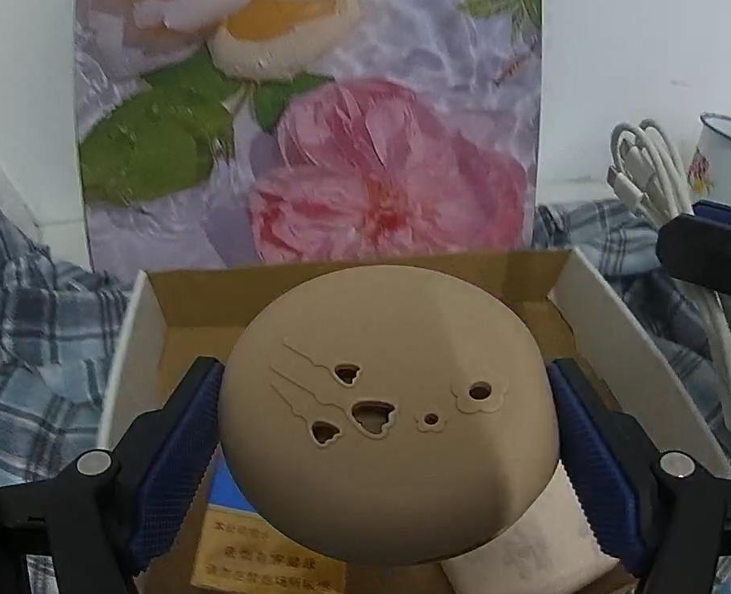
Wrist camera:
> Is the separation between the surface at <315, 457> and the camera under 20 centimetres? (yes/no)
yes
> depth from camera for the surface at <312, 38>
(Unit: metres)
About 0.254 metres from the camera.
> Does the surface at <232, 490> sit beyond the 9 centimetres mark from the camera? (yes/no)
yes
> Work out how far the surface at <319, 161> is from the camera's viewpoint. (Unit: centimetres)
28.4 centimetres from the camera.
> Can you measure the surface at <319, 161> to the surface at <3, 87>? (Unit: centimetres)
About 26.4 centimetres.
